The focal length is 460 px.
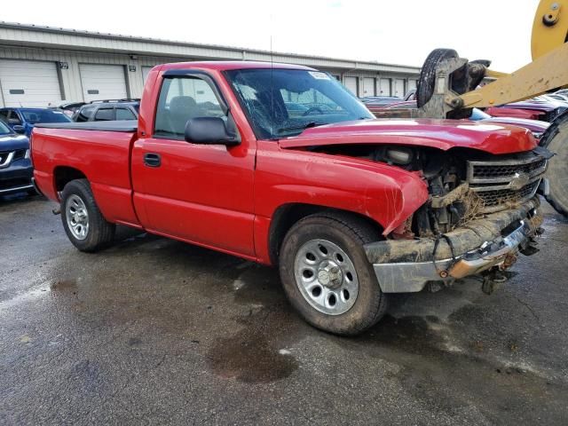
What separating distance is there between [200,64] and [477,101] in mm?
3117

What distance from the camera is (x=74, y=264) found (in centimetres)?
507

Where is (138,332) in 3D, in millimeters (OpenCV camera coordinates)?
(-1092, 893, 3473)

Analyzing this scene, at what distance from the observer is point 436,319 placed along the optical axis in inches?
139

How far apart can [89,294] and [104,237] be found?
1168mm

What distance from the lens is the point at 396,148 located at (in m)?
3.09

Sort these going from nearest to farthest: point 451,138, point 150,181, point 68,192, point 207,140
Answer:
1. point 451,138
2. point 207,140
3. point 150,181
4. point 68,192

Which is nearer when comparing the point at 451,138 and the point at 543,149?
the point at 451,138

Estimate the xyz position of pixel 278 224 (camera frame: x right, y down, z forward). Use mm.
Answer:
(-44, 91, 3514)

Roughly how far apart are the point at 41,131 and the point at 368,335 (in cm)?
449

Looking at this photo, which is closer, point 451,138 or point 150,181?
point 451,138

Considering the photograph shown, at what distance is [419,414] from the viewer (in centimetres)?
248

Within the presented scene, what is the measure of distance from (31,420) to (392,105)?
1017 centimetres

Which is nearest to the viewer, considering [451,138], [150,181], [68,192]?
[451,138]

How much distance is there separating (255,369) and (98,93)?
22.2m

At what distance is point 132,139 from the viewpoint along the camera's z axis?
4402 mm

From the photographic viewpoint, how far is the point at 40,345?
3344 mm

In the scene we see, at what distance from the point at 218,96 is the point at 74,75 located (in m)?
20.3

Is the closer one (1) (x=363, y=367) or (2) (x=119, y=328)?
(1) (x=363, y=367)

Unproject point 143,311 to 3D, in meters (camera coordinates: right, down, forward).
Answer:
(-1.16, 0.81, 3.84)

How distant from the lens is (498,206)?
3.19 meters

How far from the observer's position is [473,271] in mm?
2791

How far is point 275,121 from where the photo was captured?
3680 millimetres
